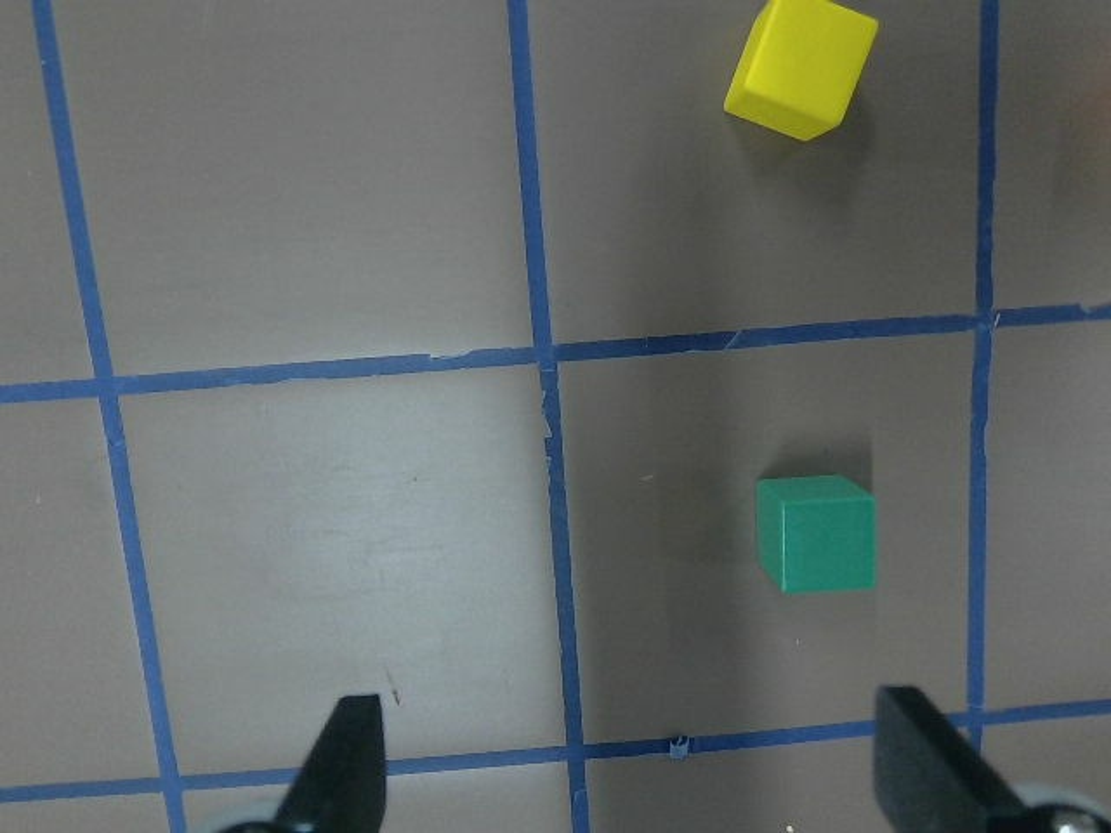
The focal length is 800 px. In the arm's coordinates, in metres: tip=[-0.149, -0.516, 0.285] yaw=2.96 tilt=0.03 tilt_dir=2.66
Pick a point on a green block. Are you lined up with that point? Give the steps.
Green block: pixel (816, 521)
Going straight down, the gripper lands at: (571, 458)
Offset right in the picture ≈ 0.123 m
Offset up in the picture ≈ -0.028 m
Picture right, in the arm's axes = (cos(yaw), sin(yaw)) = (cos(2.96), sin(2.96)) = (-0.984, 0.181)
Picture up, in the arm's axes = (-sin(yaw), cos(yaw)) = (-0.181, -0.984)
Move = offset right * picture right + offset up * picture up = 0.123 * (-0.984, 0.181) + (-0.028) * (-0.181, -0.984) = (-0.116, 0.050) m
Goal = tip + move = (-0.149, -0.516) + (-0.116, 0.050) = (-0.265, -0.466) m
Length of the move = sqrt((-0.116)^2 + 0.050^2) = 0.126 m
Lined up (within 0.02 m)? 0.126 >= 0.02, so no
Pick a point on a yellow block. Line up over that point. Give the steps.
Yellow block: pixel (804, 56)
Going straight down, the gripper lands at: (571, 458)
Offset right in the picture ≈ 0.112 m
Offset up in the picture ≈ 0.195 m
Picture right, in the arm's axes = (cos(yaw), sin(yaw)) = (cos(2.96), sin(2.96)) = (-0.984, 0.181)
Picture up, in the arm's axes = (-sin(yaw), cos(yaw)) = (-0.181, -0.984)
Move = offset right * picture right + offset up * picture up = 0.112 * (-0.984, 0.181) + 0.195 * (-0.181, -0.984) = (-0.146, -0.172) m
Goal = tip + move = (-0.149, -0.516) + (-0.146, -0.172) = (-0.295, -0.688) m
Length of the move = sqrt((-0.146)^2 + (-0.172)^2) = 0.226 m
Lined up before moving (within 0.02 m)? 0.226 >= 0.02, so no
